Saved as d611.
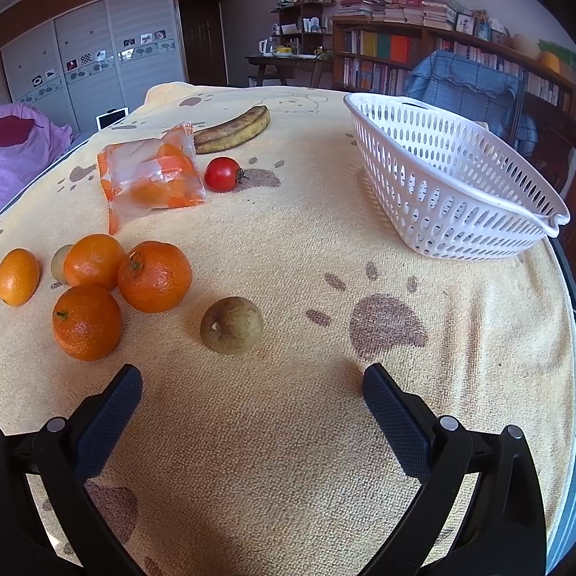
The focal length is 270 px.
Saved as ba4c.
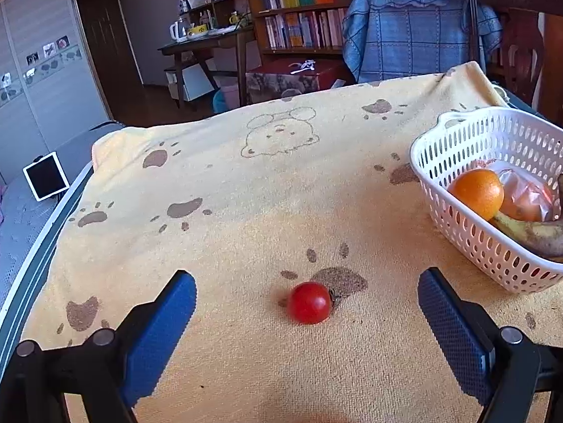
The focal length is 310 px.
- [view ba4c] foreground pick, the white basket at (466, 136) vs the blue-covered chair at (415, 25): white basket
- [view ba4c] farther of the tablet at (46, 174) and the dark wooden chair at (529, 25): tablet
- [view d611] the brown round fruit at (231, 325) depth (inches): 4.5
